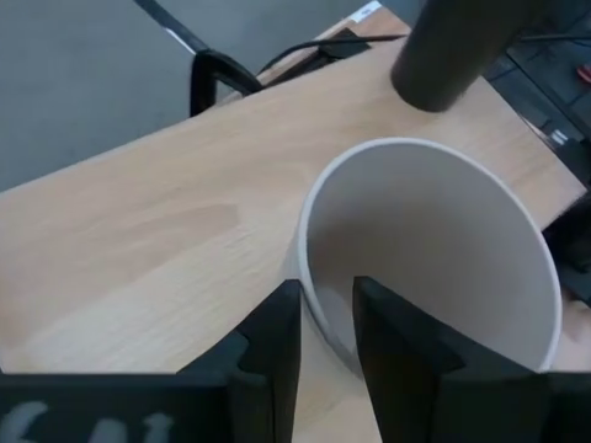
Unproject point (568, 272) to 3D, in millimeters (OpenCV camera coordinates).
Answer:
(302, 57, 442)

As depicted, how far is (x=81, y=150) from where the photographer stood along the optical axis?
1.297 metres

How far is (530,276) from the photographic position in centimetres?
13.4

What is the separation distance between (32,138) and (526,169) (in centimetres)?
143.4

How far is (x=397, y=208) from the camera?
16.3 cm

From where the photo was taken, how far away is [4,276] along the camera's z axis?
0.196 m

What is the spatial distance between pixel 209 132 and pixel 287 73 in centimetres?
24.4

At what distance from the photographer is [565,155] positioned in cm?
51.2

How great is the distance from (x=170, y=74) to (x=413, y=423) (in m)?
1.628

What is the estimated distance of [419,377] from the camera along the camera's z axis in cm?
6.4

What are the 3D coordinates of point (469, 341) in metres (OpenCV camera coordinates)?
(0.030, 0.021, 0.068)

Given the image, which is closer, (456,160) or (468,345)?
(468,345)

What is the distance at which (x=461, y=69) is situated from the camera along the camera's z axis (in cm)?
28.1

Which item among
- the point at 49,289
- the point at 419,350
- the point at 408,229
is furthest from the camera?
the point at 49,289

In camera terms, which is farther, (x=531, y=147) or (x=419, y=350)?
(x=531, y=147)

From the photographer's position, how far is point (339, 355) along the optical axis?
9.9cm

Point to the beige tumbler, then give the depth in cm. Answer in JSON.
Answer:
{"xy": [434, 257], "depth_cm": 16.6}

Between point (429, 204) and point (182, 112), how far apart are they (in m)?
1.417
